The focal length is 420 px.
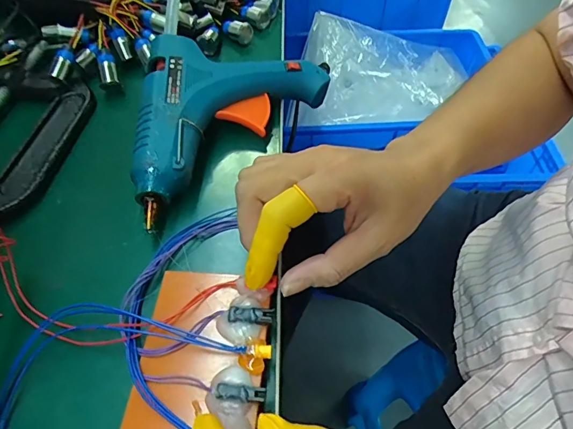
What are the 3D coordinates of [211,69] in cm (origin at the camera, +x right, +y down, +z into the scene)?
(-6.4, -12.3, 35.6)

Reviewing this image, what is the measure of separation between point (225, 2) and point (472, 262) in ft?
1.255

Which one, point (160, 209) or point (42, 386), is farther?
point (160, 209)

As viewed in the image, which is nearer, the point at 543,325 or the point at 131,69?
the point at 543,325

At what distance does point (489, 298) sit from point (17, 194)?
394mm

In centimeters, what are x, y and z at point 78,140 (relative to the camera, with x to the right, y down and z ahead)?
(-17.7, -6.3, 35.8)

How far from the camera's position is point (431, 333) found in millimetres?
478

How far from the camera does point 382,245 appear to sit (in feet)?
0.829

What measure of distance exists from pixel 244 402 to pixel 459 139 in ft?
0.746

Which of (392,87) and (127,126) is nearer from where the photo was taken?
(127,126)

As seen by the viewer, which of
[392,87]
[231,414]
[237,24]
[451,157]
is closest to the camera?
[231,414]

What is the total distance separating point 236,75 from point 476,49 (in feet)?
2.286

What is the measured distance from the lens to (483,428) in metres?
0.339

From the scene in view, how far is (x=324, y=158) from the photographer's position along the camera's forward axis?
0.818ft

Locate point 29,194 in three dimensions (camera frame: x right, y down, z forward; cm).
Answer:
(-19.6, -1.5, 31.9)

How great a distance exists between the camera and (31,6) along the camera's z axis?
45.0cm

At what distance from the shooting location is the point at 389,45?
33.26 inches

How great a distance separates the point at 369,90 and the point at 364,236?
23.63 inches

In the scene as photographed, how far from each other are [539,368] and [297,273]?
8.35 inches

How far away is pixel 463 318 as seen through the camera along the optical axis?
40.7cm

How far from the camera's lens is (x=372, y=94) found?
30.84 inches

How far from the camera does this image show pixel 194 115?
330 mm

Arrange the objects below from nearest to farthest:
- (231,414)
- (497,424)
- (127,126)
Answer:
1. (231,414)
2. (497,424)
3. (127,126)
